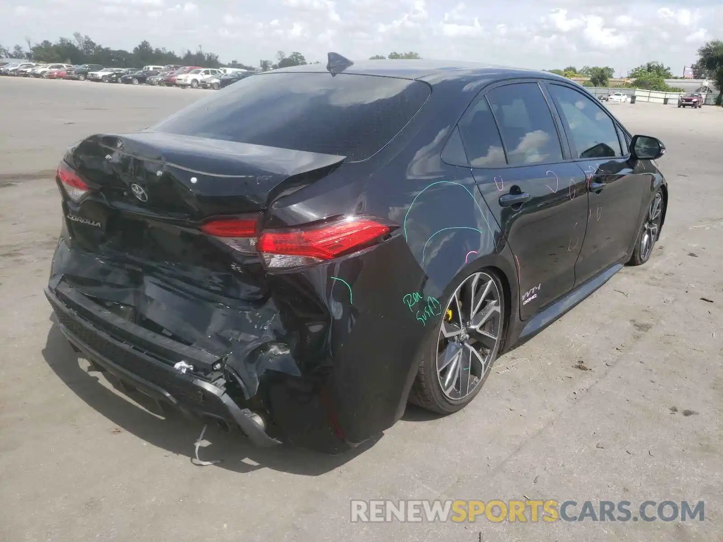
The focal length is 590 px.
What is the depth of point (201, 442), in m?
2.551
